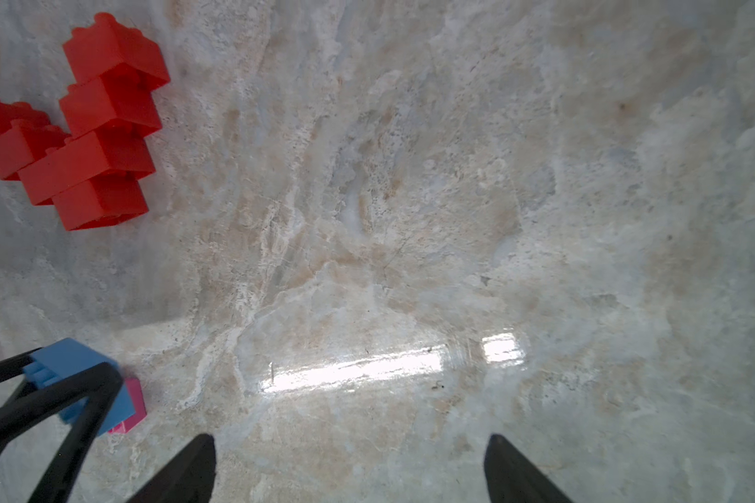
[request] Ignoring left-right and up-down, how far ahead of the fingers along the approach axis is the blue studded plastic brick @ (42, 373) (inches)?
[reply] 2.7 in.
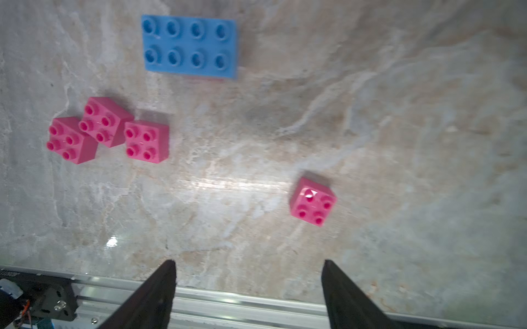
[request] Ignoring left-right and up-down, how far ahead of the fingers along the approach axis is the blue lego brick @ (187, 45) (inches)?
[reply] 3.2 in.
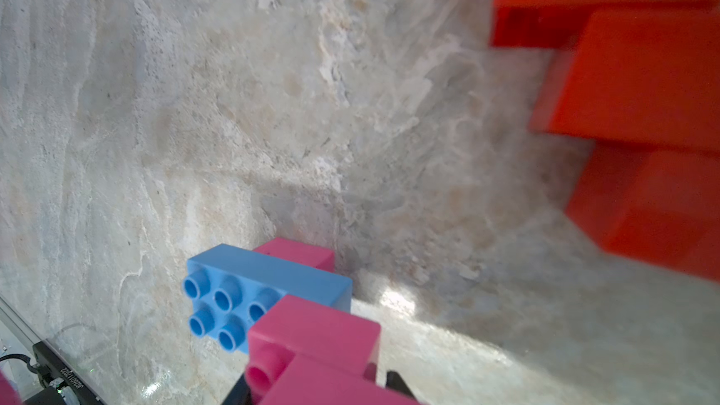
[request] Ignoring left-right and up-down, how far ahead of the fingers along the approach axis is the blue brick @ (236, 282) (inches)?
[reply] 0.8 in.
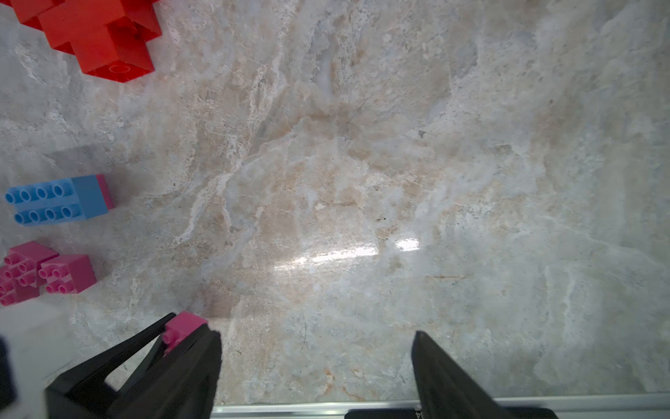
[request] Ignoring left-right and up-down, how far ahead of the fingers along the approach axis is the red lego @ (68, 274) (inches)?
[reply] 4.6 in.
